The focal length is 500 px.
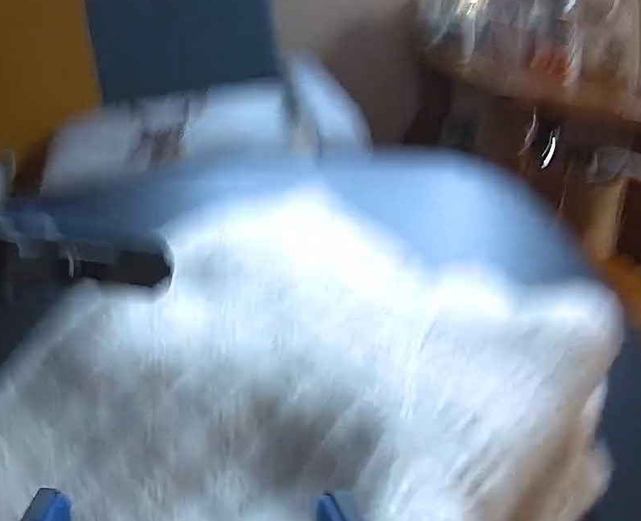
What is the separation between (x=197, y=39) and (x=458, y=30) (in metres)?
0.759

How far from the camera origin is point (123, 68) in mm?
995

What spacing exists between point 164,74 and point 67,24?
0.847 ft

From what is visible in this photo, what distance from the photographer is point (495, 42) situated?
3.678 feet

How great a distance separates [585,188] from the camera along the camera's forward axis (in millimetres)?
1056

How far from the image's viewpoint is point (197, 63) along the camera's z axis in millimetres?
1030

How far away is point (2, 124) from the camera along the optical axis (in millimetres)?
960

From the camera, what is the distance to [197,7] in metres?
1.000

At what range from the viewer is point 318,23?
129.7cm

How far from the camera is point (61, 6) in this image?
93.4cm

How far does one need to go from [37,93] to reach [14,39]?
0.159 metres

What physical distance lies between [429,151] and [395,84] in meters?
0.219

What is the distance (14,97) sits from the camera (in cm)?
95.3

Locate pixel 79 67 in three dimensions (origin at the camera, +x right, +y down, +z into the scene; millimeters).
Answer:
(-498, -456, 972)

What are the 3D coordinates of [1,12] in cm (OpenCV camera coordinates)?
(-67.8, -63.4, 90.5)

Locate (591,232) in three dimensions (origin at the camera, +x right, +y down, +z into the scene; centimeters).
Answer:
(68.1, -10.3, 112.4)

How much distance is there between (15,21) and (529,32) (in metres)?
1.224
